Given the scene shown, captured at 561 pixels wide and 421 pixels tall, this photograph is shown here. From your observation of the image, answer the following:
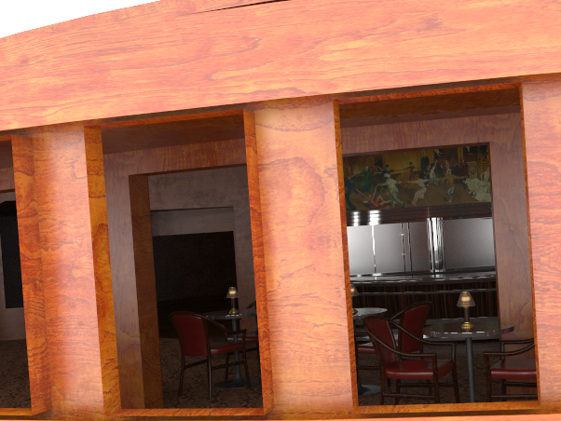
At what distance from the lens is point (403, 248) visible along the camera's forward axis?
15.8 meters

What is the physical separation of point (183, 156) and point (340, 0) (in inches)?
135

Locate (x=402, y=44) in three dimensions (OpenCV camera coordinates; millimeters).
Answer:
(535, -730, 3645)

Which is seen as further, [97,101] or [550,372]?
[97,101]

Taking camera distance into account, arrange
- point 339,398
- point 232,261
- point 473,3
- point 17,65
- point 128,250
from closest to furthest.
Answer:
point 473,3, point 339,398, point 17,65, point 128,250, point 232,261

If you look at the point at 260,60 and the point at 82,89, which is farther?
the point at 82,89

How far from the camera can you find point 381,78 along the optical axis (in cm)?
366

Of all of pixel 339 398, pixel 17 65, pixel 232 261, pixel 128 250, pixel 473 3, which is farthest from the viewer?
pixel 232 261

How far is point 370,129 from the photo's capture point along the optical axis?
20.9 ft

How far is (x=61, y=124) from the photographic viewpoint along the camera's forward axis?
4385 mm

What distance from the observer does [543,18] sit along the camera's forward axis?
3.51 metres

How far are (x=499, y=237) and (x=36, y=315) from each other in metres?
3.43

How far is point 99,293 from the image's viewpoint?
4.16 metres

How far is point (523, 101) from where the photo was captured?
373cm

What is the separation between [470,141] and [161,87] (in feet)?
9.80

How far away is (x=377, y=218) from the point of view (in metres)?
15.6

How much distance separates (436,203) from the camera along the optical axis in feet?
51.0

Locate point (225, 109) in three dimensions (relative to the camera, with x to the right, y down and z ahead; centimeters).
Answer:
(-26, -49, 408)

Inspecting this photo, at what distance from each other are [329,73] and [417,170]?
12.1m

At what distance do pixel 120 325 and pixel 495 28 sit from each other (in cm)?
468

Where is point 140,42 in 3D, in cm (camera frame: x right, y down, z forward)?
(-66, -79, 399)

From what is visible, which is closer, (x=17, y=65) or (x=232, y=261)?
(x=17, y=65)

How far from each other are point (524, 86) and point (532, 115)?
141 mm
